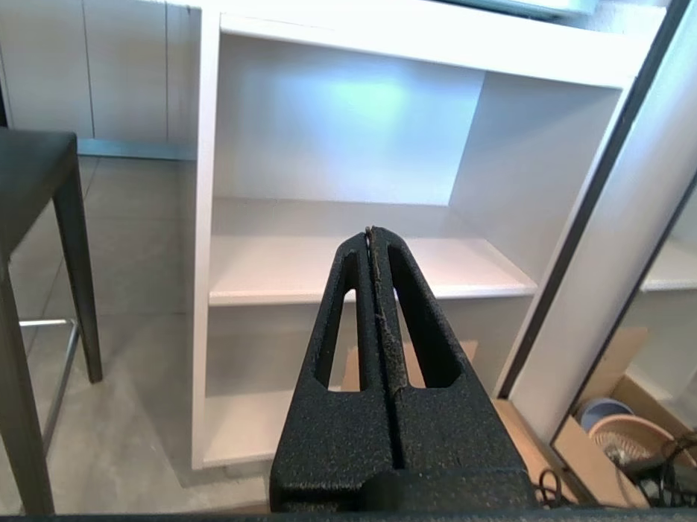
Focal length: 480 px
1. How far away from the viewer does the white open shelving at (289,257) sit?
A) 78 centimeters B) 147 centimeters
A
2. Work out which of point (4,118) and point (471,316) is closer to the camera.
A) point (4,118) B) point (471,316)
B
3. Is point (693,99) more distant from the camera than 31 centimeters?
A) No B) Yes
B
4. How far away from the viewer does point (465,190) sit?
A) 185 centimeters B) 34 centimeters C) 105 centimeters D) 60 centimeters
C
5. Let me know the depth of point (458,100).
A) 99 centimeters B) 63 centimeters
A
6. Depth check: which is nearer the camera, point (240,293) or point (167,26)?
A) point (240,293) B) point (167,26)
A
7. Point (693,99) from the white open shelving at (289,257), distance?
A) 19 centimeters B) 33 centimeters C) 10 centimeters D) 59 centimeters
D
